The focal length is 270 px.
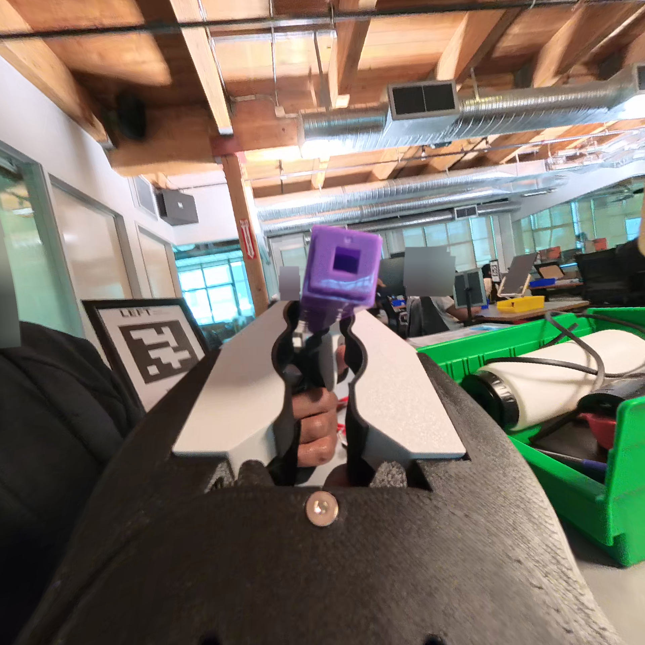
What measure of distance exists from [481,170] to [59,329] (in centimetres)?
638.2

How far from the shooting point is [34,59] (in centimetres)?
195.6

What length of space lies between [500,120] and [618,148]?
3765mm

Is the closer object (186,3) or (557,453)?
(557,453)

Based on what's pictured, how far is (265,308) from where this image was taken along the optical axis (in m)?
3.134

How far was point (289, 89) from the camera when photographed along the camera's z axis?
9.798ft

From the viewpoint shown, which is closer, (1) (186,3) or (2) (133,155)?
(1) (186,3)

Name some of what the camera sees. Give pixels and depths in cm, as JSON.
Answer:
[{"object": "dark sleeve", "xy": [52, 419], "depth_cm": 22.9}, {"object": "bar", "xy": [342, 268], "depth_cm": 9.5}, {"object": "white roll", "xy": [558, 377], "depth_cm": 28.4}]

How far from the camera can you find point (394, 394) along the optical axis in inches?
3.14

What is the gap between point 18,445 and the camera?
194 millimetres

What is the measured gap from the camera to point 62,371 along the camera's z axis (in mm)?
277

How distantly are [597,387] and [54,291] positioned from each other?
2.901 meters

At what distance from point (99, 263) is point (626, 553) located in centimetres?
333.3

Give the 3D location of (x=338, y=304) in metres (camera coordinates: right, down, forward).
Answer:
(0.006, -0.006, 0.098)

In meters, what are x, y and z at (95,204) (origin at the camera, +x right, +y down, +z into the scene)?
(-2.145, -1.121, 2.562)

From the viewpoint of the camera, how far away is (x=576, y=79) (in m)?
3.412

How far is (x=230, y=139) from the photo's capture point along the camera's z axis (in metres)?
3.015

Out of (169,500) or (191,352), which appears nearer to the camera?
(169,500)
